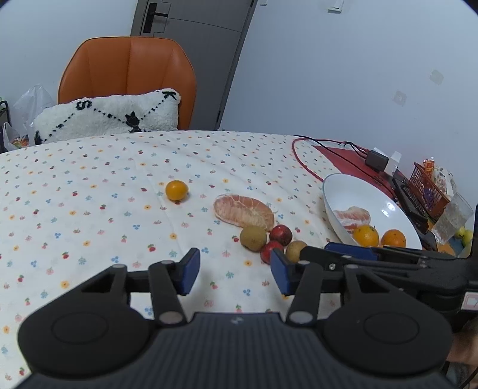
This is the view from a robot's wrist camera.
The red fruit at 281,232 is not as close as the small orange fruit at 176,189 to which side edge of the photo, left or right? left
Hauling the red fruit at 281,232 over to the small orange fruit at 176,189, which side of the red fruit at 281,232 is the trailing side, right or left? right
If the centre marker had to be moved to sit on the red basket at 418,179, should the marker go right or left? right
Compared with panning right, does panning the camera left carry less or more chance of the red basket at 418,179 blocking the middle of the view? less
